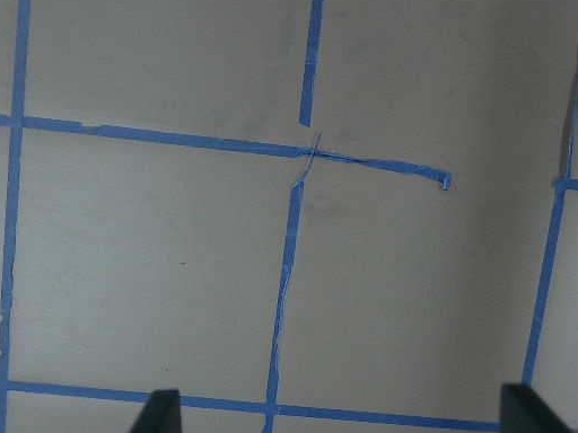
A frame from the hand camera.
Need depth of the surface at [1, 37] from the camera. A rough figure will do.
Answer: roughly 44 cm
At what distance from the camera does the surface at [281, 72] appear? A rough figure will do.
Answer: roughly 44 cm
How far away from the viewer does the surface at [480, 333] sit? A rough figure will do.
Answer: roughly 48 cm
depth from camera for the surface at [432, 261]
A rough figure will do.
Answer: roughly 47 cm
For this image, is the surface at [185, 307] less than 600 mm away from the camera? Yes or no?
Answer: yes
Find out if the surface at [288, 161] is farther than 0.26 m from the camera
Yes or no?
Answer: yes
